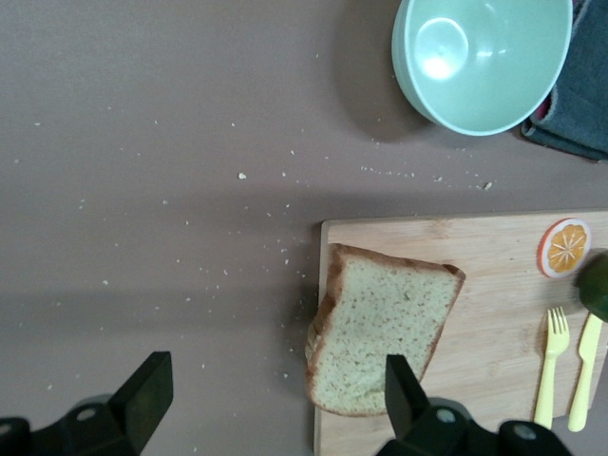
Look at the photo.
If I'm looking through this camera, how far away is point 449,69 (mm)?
268 millimetres.

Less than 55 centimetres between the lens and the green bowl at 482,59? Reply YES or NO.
YES.

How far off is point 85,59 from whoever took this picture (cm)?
22.0 centimetres.

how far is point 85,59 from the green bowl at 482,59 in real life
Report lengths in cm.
26.7 centimetres.

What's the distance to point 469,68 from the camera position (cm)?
26.8 centimetres.

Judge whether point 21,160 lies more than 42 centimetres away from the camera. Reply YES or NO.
NO.

